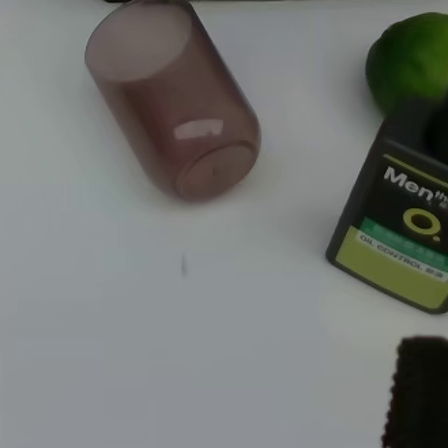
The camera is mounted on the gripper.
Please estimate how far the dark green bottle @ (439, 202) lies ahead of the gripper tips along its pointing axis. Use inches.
8.0 in
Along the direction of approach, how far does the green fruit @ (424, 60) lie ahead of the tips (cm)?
32.4 cm
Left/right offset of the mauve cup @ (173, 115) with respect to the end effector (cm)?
2.9 cm right
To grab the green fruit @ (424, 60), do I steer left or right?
right
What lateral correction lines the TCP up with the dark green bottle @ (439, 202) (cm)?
13.2 cm right
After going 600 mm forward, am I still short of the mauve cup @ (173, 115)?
no
